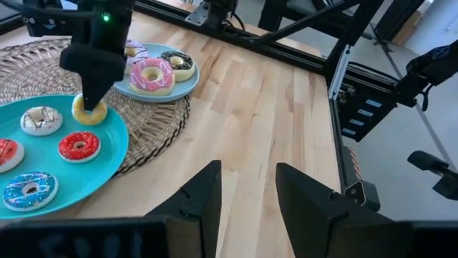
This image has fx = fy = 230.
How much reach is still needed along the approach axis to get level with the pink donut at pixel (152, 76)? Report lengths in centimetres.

35.6cm

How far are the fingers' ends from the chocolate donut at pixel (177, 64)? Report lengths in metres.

0.426m

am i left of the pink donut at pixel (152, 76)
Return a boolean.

false

